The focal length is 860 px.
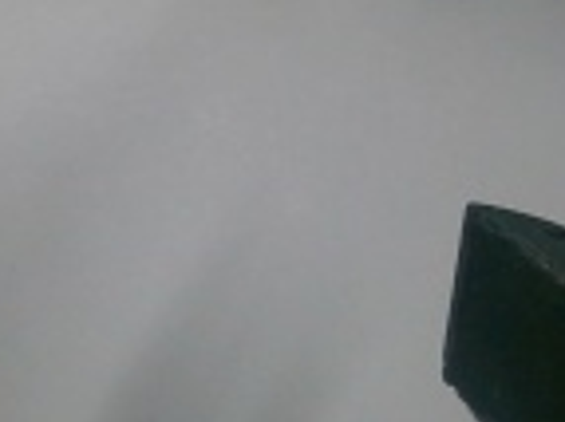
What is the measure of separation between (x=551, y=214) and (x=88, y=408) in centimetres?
13.1

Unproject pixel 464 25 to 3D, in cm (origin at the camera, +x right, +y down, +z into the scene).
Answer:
(5.3, -5.6, 27.1)

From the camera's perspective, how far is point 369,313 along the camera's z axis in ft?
0.699

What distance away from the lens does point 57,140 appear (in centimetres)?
22.1

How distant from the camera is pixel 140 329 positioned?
0.651 feet

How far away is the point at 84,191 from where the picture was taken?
0.215 meters

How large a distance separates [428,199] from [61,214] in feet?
0.314

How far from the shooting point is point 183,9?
25.3 centimetres

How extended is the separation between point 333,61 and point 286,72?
0.050 ft

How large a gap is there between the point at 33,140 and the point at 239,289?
6.7 cm

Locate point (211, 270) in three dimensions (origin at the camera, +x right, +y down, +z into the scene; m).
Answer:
(-0.018, 0.015, 0.210)

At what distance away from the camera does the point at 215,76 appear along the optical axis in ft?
0.795

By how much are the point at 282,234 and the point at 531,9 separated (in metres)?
0.118

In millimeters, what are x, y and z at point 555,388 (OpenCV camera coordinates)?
(25, 17, 88)

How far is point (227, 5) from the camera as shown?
257mm

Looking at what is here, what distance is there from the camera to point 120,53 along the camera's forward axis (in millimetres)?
240

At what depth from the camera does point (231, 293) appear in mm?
208
